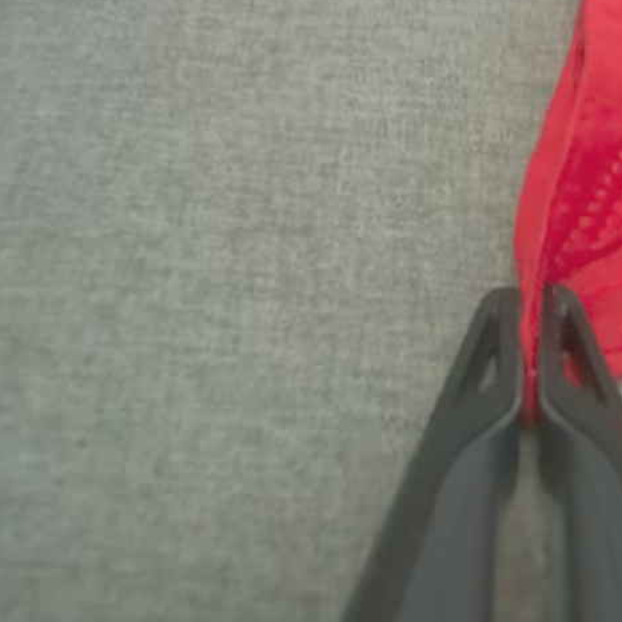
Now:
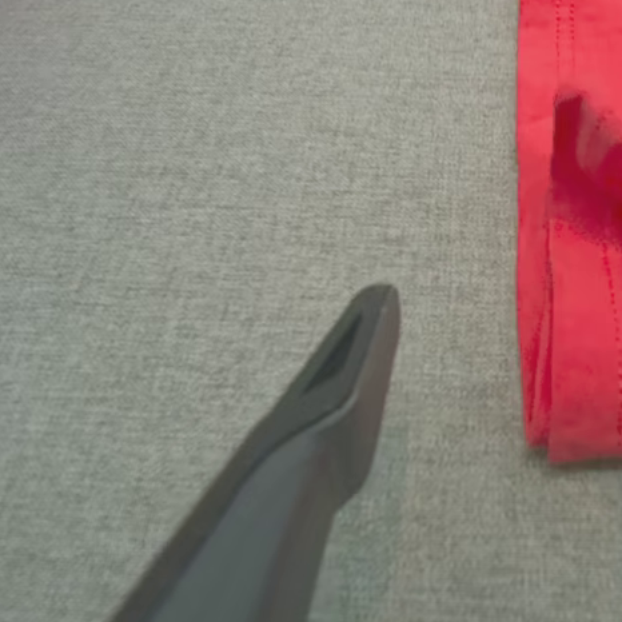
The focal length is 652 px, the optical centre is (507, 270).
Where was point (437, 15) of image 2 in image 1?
out of view
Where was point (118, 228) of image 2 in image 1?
out of view
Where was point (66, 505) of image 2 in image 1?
[87, 190]
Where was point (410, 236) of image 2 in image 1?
out of view
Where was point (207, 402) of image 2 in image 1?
[238, 91]
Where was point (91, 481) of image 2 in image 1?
[113, 166]
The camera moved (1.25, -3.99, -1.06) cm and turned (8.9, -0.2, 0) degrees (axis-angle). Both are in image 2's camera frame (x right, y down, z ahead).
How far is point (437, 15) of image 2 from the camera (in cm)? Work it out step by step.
Same point in image 1: out of view, so can't triangulate
Depth by eye ≈ 21.4 cm
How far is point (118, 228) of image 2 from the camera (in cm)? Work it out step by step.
Same point in image 1: out of view, so can't triangulate
Depth by eye ≈ 15.4 cm
